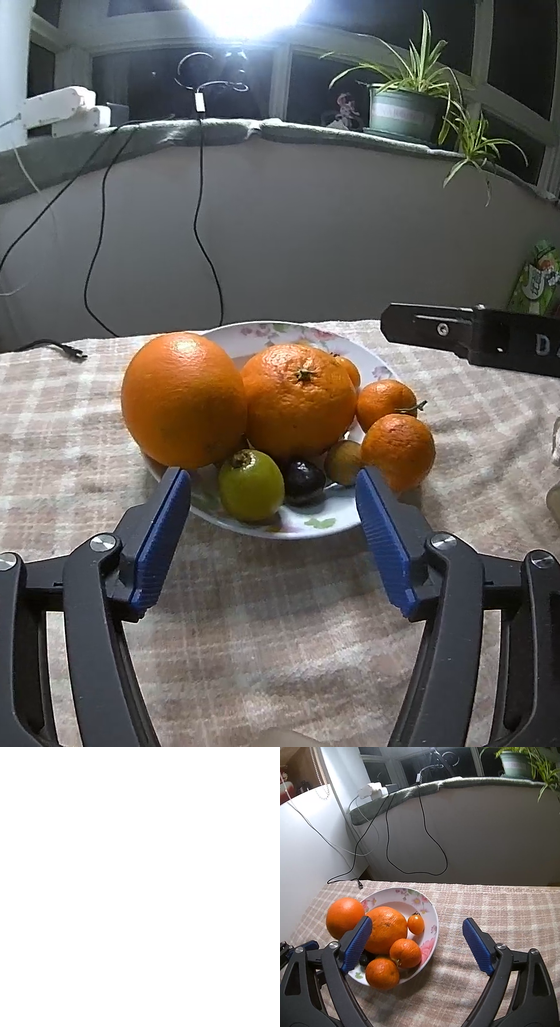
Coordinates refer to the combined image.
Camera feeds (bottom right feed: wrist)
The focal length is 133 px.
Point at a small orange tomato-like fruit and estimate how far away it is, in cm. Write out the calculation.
Position in the image: (415, 924)
Opposite edges: (410, 916), (422, 932)
Size in pixels = sqrt((422 - 410)**2 + (932 - 916)**2) = 20 px
True size ~ 2.9 cm
Depth = focal length * true size / size in pixels = 133 * 2.9 / 20 = 19.3 cm
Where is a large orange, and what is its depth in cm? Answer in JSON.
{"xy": [386, 932], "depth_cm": 15.6}
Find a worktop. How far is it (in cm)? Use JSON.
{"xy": [501, 910], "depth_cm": 18.7}
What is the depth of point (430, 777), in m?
0.396
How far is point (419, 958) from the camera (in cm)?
13.5
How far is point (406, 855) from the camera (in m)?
0.589
